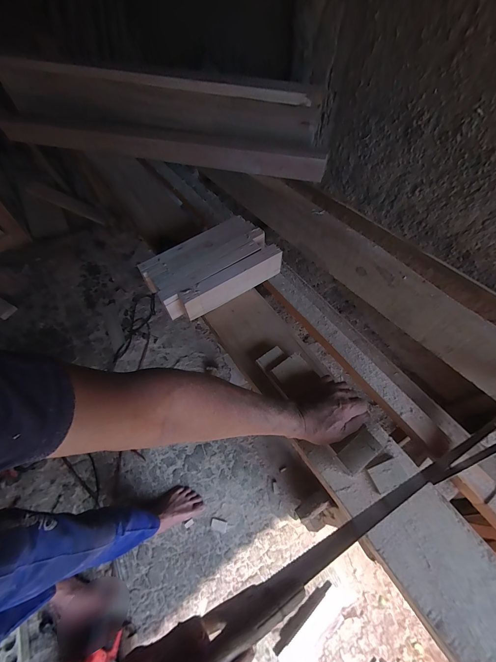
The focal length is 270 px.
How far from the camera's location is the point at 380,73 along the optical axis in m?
0.728

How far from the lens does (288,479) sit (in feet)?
3.408

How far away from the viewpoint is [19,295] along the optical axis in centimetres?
145.5

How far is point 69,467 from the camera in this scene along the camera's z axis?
42.07 inches

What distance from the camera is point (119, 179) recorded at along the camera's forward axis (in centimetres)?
107.4

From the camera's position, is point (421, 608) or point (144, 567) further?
point (144, 567)

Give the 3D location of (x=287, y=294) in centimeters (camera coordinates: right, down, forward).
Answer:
(10.4, -9.8, 73.1)

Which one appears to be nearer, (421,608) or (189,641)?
(189,641)

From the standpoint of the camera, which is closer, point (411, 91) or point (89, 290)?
point (411, 91)

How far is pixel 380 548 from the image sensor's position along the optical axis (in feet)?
1.309

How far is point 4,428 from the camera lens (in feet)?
0.574

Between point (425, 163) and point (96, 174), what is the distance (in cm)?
119.4

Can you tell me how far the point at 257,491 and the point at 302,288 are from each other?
0.773 meters

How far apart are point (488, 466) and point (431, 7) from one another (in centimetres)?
96.6

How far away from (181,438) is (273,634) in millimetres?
981

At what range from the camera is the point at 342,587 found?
888 millimetres

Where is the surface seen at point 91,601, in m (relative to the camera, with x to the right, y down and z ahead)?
(-0.501, 0.865, 0.877)

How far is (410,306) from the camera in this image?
662 millimetres

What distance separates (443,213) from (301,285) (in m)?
0.456

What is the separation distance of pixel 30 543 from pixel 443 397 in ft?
4.454

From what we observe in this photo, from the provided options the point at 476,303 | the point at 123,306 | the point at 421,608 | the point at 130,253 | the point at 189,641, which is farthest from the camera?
the point at 130,253

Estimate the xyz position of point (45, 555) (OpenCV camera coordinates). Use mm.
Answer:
(-372, 412, 503)

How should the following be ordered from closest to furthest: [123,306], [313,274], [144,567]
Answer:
[144,567], [313,274], [123,306]
